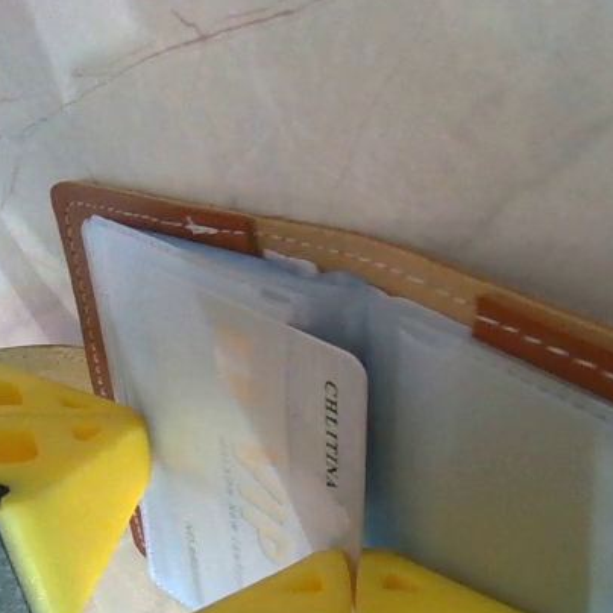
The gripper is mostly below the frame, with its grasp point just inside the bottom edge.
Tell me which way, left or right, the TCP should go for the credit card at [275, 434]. Hmm, left.
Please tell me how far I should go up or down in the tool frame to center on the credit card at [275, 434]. About 2.1 centimeters up.
